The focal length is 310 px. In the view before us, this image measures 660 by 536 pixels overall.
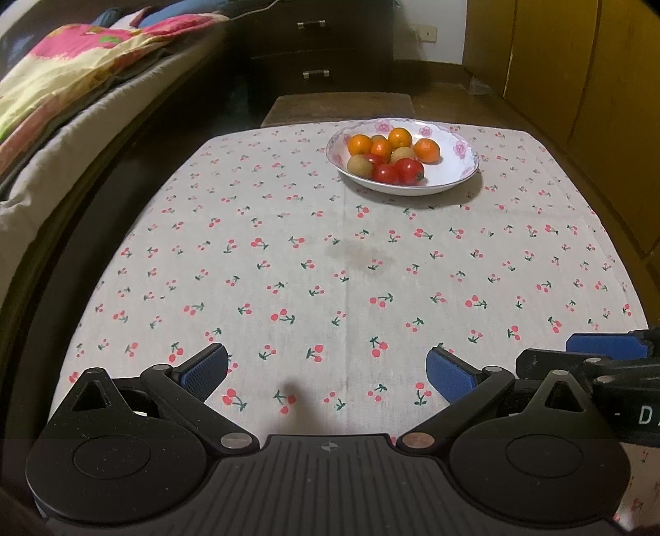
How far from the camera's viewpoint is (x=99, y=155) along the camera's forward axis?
1.016 ft

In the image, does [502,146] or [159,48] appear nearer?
[502,146]

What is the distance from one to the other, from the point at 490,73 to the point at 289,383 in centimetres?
139.5

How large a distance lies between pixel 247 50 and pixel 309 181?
86.2 cm

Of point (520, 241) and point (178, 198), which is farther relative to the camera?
point (178, 198)

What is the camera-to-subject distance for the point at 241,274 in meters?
0.273

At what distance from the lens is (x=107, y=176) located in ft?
1.044

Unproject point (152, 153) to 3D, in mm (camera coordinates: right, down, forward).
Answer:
(-301, -212, 430)

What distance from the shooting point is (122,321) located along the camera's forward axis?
24.3 centimetres

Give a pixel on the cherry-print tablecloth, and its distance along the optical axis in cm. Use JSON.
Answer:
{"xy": [330, 268], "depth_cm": 27.2}

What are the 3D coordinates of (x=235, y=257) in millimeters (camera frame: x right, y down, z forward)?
(-90, -20, 287)

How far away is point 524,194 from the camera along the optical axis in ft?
1.059

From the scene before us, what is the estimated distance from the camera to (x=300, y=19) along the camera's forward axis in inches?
29.54

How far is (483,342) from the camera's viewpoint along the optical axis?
21.6 centimetres

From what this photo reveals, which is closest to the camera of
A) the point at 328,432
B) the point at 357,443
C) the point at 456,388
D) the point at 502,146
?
the point at 357,443

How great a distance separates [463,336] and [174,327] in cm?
23.9

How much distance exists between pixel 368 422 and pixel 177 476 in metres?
0.163

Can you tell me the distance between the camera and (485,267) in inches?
10.26
